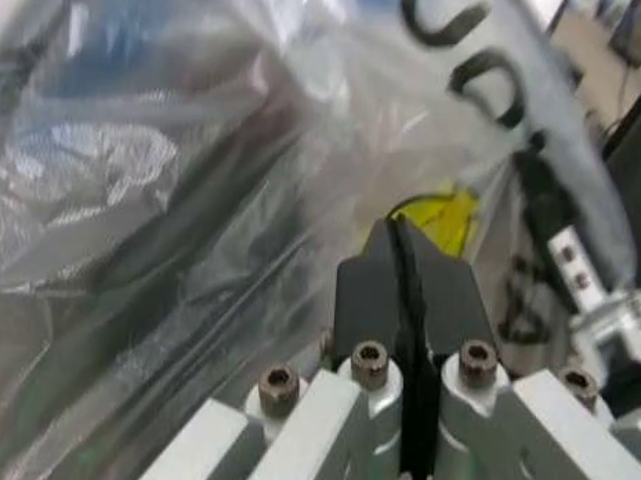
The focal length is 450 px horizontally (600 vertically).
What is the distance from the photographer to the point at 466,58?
0.167m

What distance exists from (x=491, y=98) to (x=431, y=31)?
3.2cm

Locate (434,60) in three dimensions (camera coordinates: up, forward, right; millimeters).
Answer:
(51, 167, 43)

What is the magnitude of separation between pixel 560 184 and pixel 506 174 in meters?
0.022

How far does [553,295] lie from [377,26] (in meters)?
0.119

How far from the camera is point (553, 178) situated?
0.183 meters

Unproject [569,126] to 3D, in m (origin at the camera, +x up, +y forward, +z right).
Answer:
(0.034, 0.173, 0.101)

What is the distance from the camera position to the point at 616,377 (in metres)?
0.167

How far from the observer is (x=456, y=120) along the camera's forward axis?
0.179m

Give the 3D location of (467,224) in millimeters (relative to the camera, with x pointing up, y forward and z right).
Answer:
(5, 197, 67)

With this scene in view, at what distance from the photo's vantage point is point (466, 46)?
0.541ft

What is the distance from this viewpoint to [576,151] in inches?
6.86

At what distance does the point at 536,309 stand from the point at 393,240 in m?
0.110

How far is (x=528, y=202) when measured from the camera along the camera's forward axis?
19.1 cm

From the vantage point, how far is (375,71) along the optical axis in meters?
0.169

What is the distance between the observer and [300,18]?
0.527ft
